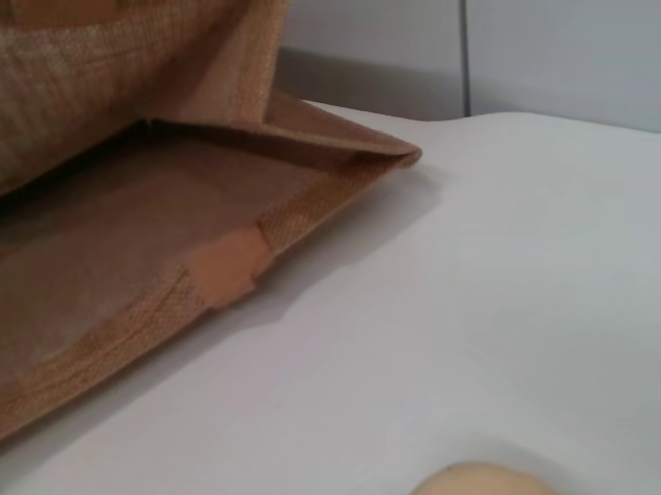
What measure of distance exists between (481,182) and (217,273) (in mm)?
138

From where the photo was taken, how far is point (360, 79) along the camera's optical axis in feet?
1.379

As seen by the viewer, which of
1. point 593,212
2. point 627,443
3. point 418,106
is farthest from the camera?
point 418,106

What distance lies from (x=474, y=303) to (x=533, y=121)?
139 mm

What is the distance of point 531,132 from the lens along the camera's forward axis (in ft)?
1.111

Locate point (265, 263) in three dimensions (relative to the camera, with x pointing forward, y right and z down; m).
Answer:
(0.288, -0.033, 0.007)

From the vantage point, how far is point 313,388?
0.789 ft

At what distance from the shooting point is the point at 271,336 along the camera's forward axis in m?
0.264

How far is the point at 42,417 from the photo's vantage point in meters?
0.260

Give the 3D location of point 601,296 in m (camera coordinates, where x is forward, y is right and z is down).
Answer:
(0.246, 0.103, 0.019)

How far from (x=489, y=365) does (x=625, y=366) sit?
0.151ft

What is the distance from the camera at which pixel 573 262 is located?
0.262 meters

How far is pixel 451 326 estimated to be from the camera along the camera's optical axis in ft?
0.818

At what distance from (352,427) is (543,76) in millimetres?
222

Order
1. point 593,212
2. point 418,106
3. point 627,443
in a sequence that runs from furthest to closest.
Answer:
point 418,106 > point 593,212 > point 627,443

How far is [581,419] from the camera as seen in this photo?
0.210 meters

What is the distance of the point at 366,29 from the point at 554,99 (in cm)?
12.3

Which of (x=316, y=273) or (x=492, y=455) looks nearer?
(x=492, y=455)

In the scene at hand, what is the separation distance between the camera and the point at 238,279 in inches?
11.13

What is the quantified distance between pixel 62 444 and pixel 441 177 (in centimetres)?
21.1

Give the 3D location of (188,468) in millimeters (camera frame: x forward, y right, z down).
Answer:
(227, -54, 79)

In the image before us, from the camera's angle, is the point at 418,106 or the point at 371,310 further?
the point at 418,106

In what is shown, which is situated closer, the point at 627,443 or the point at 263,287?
the point at 627,443
